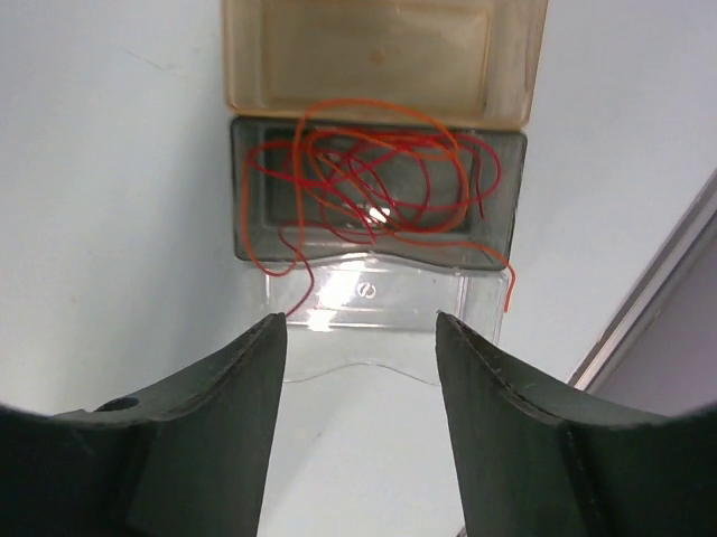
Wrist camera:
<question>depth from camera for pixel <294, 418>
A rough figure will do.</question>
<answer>About 37 centimeters.</answer>
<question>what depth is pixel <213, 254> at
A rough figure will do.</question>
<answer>About 32 centimeters.</answer>
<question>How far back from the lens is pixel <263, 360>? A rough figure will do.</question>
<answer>About 12 centimeters.</answer>
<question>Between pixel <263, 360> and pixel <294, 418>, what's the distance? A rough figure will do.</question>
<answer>About 27 centimeters.</answer>
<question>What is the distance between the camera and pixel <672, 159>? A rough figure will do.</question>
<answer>About 31 centimeters.</answer>
